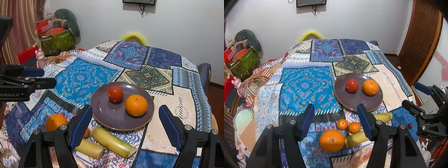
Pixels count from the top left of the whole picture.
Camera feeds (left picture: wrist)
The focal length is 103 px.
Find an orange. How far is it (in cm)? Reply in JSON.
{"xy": [136, 105], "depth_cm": 26.5}
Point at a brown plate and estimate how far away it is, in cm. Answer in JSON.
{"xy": [111, 116], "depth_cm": 27.6}
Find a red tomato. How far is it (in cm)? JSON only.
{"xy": [115, 93], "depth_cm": 30.1}
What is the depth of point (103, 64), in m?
0.51
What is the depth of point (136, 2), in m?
0.94
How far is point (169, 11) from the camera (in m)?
0.96
